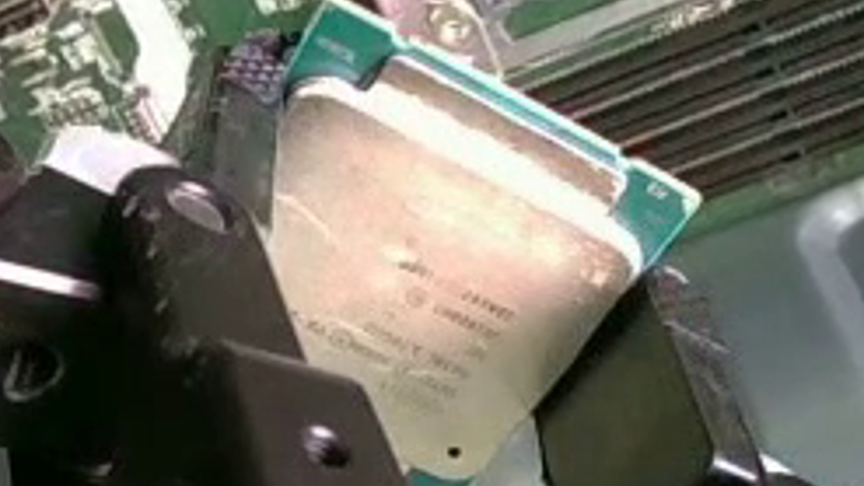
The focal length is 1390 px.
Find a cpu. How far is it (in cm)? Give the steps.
Pixel: (438, 267)
Endpoints: (262, 99), (573, 359)
Size in the image = √((573 − 262)² + (359 − 99)²) = 405 px
Real size ≈ 4.3 cm
Depth = focal length × real size / size in the image = 1390 × 4.3 / 405 = 14.8 cm
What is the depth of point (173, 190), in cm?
11.9
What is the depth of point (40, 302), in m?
0.112
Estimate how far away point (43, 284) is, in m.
0.111
